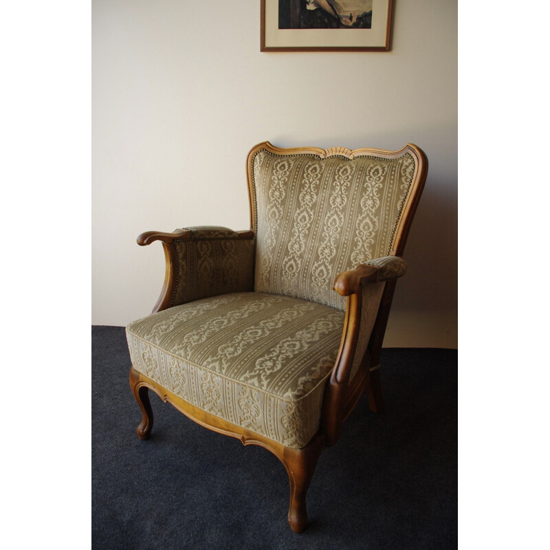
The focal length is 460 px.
**Question:** Find the true width of the chair backrest seen at column 327, row 214. Give it in m.
**Answer:** 0.63

**Question:** Give the depth of the chair backrest seen at column 327, row 214 relative to the camera. Give it in m.
**Answer:** 1.72

**Question:** Farther one, the vintage armchair seen at column 283, row 304 or the wooden chair frame seen at column 347, row 350?
**Answer:** vintage armchair

**Question:** How much does the arm support post seen at column 355, row 335 measure along its longest side? Give it in m.
**Answer:** 0.53

**Question:** Give an estimate of the overall length of the seat cushion seen at column 244, row 358. Give it in m.
**Answer:** 0.59

**Question:** Does the wooden chair frame seen at column 347, row 350 stretch wider than 0.34 m?
**Answer:** yes

